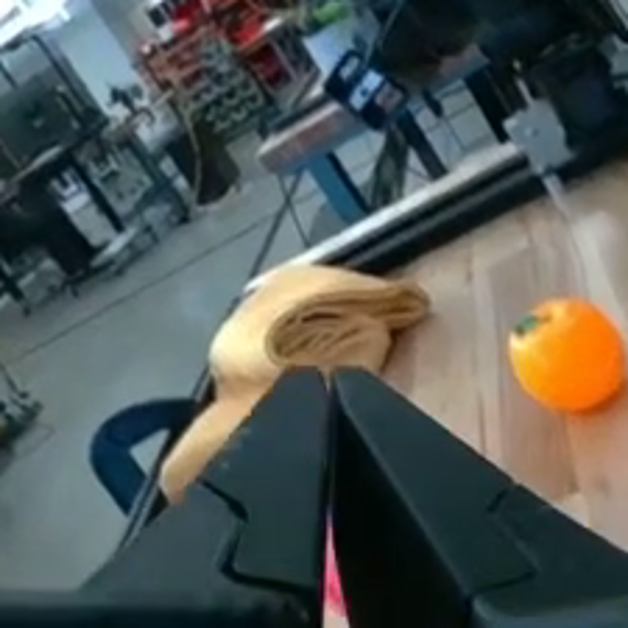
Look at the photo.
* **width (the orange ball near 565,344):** 52 millimeters
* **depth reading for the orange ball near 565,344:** 423 millimeters
